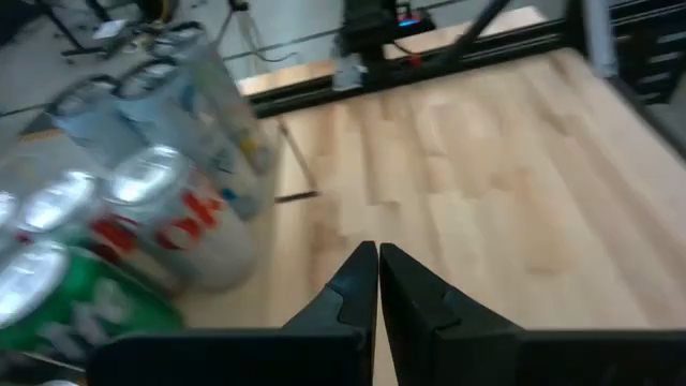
The distance of the silver-topped can located at [182, 43] from the green can located at [75, 303] is about 20.5 cm.
To grasp the silver can located at [169, 207], the gripper must open about 6.2 cm.
Lengthwise, the silver can located at [169, 207] comes in at around 12.8 cm.
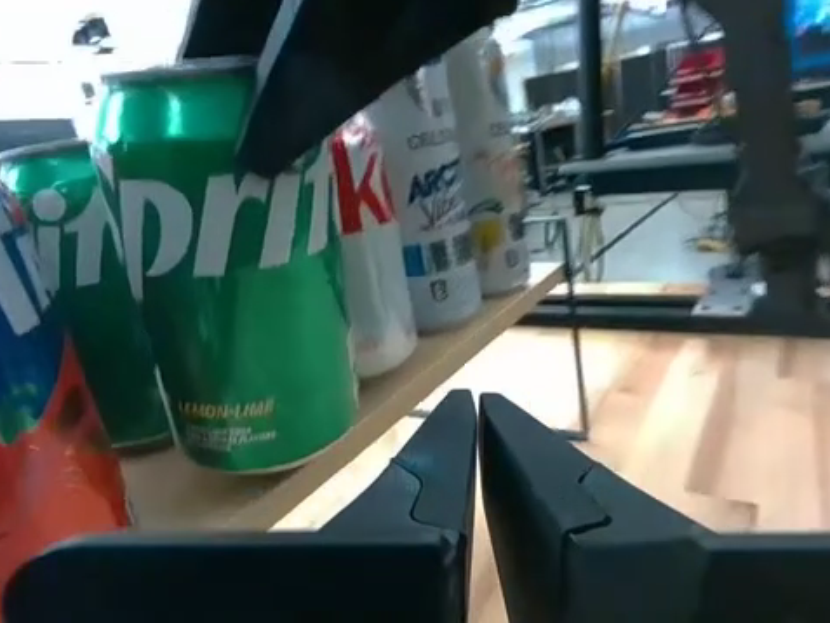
To grasp the green can located at [232, 244], the gripper must open about 6.3 cm.
Lengthwise, the green can located at [232, 244] comes in at around 12.4 cm.
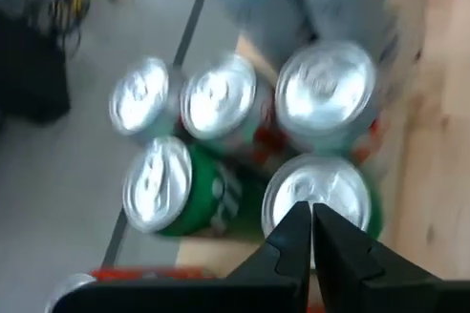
To grasp the green Sprite can located at [181, 187], the gripper must open about 7.4 cm.
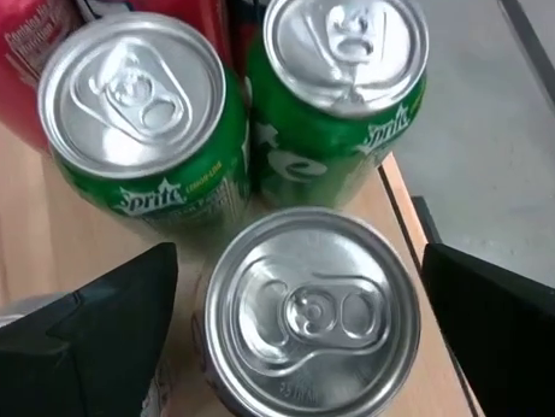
To grasp the silver-topped can located at [140, 104], the gripper must open about 5.8 cm.
